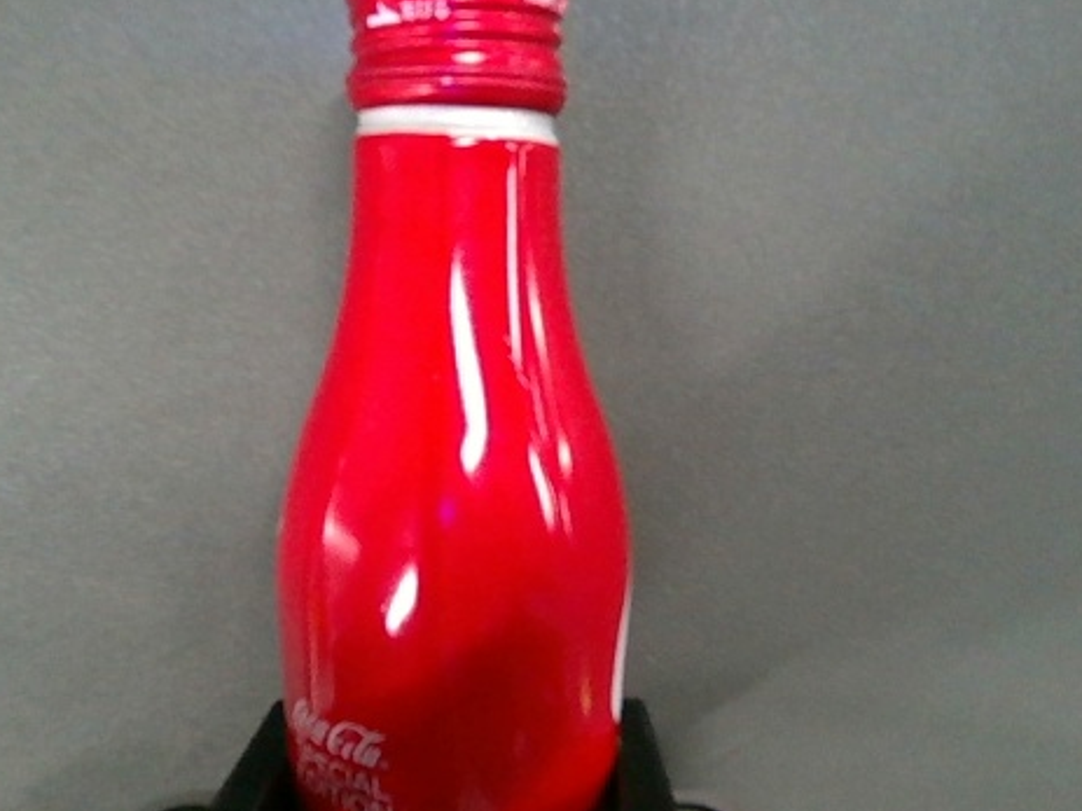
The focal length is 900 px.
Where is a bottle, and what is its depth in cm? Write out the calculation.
Pixel: (454, 529)
Endpoints: (293, 473), (618, 473)
Apparent size = 618 - 293 = 325 px
Real size ≈ 4.2 cm
Depth = focal length × real size / apparent size = 900 × 4.2 / 325 = 11.6 cm
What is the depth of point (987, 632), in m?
0.172
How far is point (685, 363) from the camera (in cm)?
15.4
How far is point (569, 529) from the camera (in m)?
0.111
